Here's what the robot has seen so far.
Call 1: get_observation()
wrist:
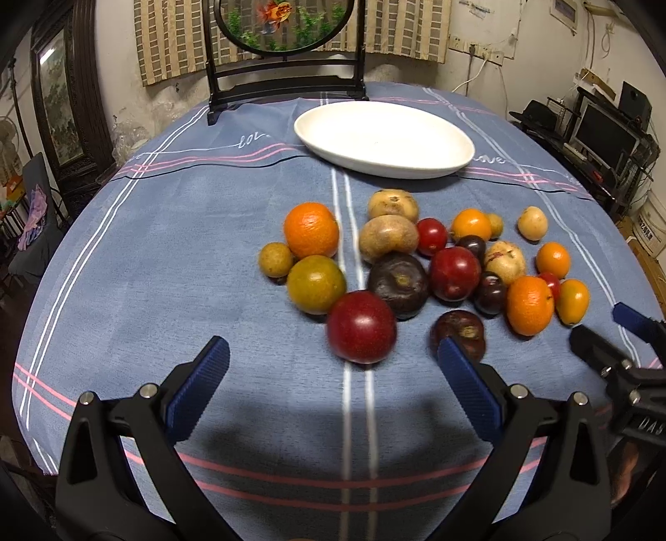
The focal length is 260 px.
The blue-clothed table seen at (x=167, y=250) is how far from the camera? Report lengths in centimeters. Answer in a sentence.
Along the camera's viewing axis, the blue-clothed table seen at (x=167, y=250) is 20.6 cm out.
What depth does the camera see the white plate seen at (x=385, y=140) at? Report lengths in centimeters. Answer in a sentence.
The camera sees the white plate seen at (x=385, y=140) at a depth of 34.3 cm.
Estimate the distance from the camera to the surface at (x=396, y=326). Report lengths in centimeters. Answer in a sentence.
The surface at (x=396, y=326) lies at roughly 13.4 cm from the camera.
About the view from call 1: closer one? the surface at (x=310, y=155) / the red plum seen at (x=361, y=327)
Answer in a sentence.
Comparing how far the surface at (x=310, y=155) and the red plum seen at (x=361, y=327) are from the camera, the nearer is the red plum seen at (x=361, y=327).
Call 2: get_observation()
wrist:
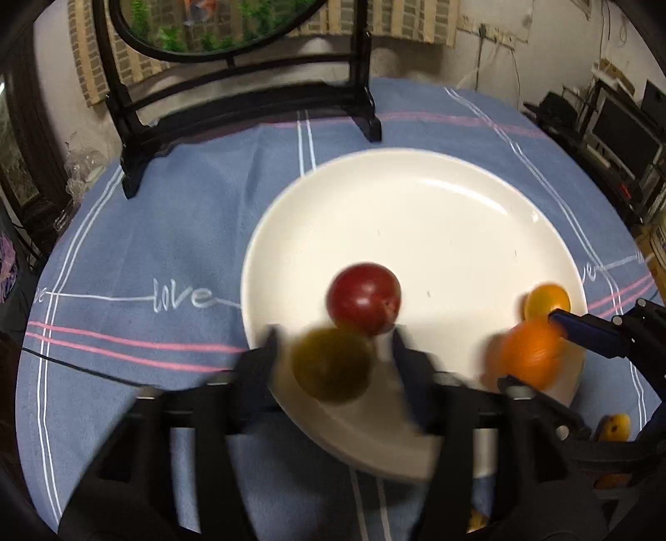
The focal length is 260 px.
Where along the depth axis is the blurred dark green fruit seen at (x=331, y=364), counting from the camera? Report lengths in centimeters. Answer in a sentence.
The blurred dark green fruit seen at (x=331, y=364) appears at a camera distance of 10.6 cm.
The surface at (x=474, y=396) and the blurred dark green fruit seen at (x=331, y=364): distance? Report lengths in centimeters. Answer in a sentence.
Measured in 3D, the distance from the surface at (x=474, y=396) to the blurred dark green fruit seen at (x=331, y=364) is 6.2 cm.
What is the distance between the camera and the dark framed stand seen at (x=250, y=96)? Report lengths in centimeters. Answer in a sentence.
The camera is separated from the dark framed stand seen at (x=250, y=96) by 27.6 cm.
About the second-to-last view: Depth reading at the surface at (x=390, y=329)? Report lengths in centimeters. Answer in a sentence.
From the lens, the surface at (x=390, y=329) is about 13.0 cm away.
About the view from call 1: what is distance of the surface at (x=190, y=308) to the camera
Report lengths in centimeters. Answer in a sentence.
Relative to the camera, the surface at (x=190, y=308) sits at a depth of 16.9 cm.
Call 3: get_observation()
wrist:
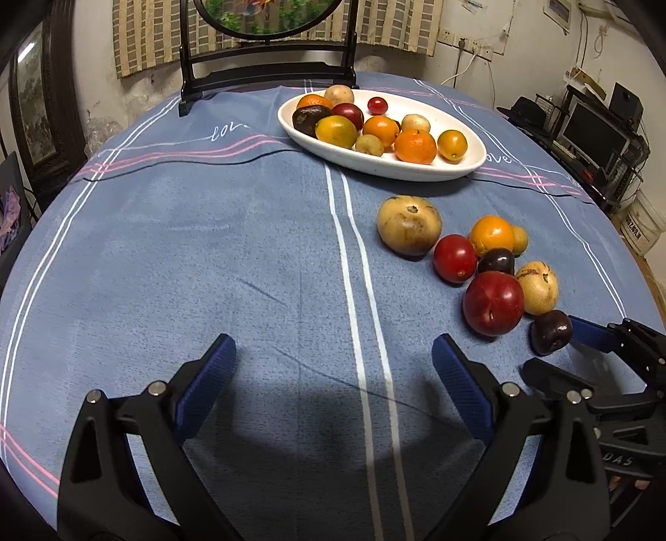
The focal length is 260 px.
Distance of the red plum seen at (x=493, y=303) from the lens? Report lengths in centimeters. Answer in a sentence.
Along the camera's viewing axis, the red plum seen at (x=493, y=303) is 11.6 cm out.
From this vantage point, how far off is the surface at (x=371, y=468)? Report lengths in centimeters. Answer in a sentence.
The distance between the lens and the surface at (x=371, y=468) is 8.9 cm.
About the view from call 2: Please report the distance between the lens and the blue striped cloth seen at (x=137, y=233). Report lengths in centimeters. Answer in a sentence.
From the lens, the blue striped cloth seen at (x=137, y=233) is about 20.7 cm away.
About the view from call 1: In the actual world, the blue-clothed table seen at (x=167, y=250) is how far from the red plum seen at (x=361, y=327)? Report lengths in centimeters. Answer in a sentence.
A straight line from the blue-clothed table seen at (x=167, y=250) to the red plum seen at (x=361, y=327) would be 19.4 cm long.
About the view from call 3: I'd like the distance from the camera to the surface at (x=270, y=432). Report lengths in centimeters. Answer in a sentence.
The camera is separated from the surface at (x=270, y=432) by 9.8 cm.
